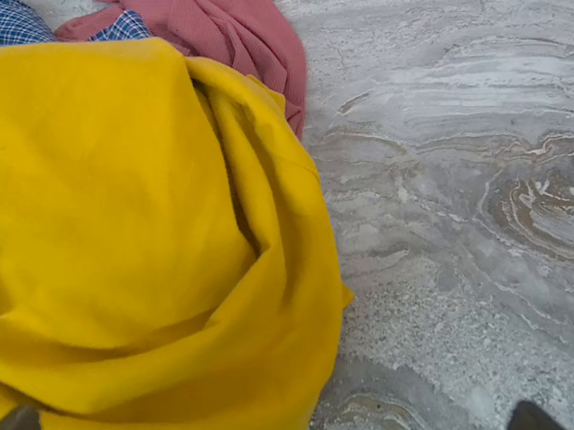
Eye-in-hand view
Distance of point (48, 424) from the lens? ~5.9 inches
How far into the scene is point (458, 96), counting from the camera? ~12.2 inches
What's the range from the camera to point (152, 8)? ~12.7 inches
Which of point (173, 82) and point (462, 204) is at the greater distance from the camera? point (462, 204)
Point (83, 376) is how far from the camera? ~6.1 inches
I'd like the distance from the camera to point (495, 315). ~9.8 inches
What's the distance between point (152, 8) and point (462, 204)? ~9.4 inches
